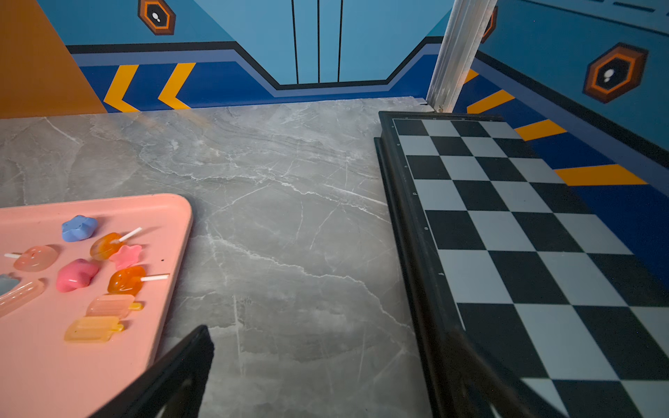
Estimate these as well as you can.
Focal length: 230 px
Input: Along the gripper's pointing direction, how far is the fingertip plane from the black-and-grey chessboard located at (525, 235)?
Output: About 8.6 centimetres along the axis.
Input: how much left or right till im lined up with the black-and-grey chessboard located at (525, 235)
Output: Maybe 14.7 centimetres right.
